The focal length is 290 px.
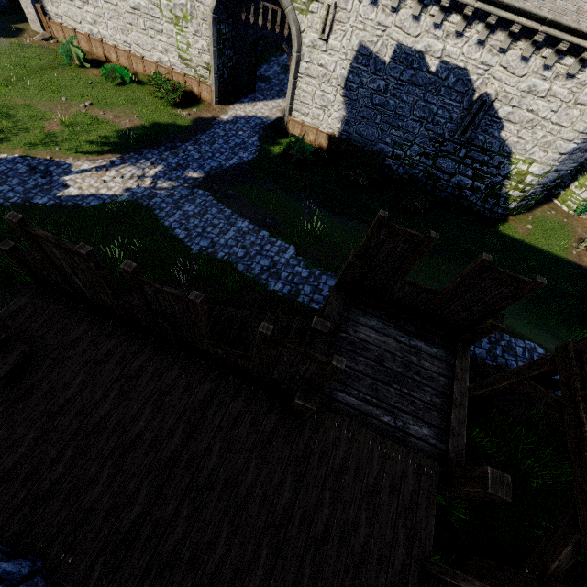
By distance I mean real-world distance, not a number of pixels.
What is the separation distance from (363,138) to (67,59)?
18951 mm

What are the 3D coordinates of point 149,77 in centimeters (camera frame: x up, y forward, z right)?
(1425, 1936, -953)

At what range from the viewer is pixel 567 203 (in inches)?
787

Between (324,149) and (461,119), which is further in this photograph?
(324,149)

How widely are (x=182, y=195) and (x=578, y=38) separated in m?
17.5

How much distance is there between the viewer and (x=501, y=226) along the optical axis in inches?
707

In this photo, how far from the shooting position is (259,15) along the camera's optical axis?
55.7 feet

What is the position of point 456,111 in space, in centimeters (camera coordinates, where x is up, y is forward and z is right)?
(924, 1490, 826)

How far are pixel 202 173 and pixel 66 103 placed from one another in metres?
9.20

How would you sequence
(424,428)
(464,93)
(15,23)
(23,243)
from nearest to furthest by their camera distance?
(424,428), (23,243), (464,93), (15,23)

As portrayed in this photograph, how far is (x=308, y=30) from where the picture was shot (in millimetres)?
14625

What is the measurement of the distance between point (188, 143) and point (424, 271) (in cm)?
1446

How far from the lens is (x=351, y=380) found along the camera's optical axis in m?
5.80

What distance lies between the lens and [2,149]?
13930 millimetres

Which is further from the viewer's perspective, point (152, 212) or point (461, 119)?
point (461, 119)

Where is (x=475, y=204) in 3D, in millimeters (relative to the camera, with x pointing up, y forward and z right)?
(5499, 18047, 11195)

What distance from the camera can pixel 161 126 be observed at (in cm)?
1709

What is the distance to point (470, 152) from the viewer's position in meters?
16.0

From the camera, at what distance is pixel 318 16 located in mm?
14086

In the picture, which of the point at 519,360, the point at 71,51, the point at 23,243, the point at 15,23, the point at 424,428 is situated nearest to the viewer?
the point at 424,428

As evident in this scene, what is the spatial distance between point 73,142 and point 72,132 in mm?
888

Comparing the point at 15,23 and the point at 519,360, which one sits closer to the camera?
the point at 519,360

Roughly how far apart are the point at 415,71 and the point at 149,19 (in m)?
15.4
